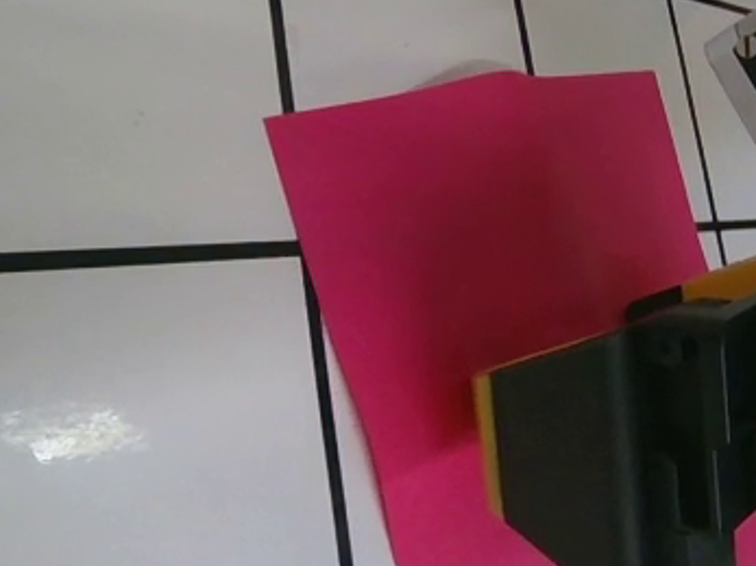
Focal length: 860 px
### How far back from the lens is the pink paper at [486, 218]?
10.1 inches

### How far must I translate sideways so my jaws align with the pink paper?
right: 1.3 inches

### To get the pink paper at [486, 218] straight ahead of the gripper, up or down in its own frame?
down

